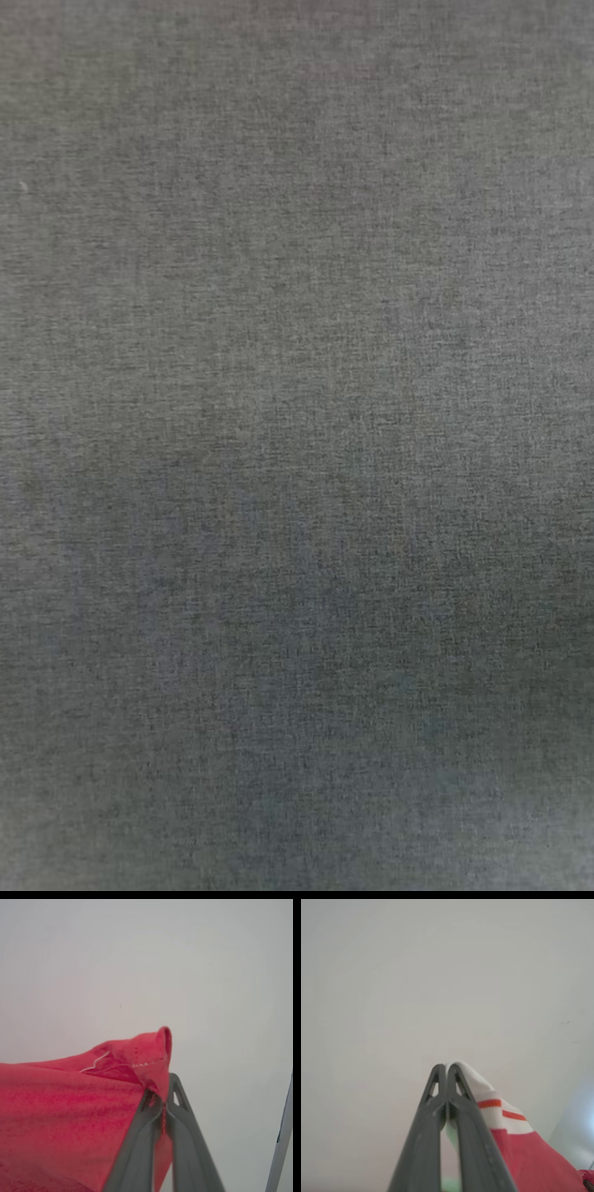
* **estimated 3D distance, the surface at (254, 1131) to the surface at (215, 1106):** 0.095 metres
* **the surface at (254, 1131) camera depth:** 0.342 metres
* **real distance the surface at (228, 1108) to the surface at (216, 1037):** 0.123 metres
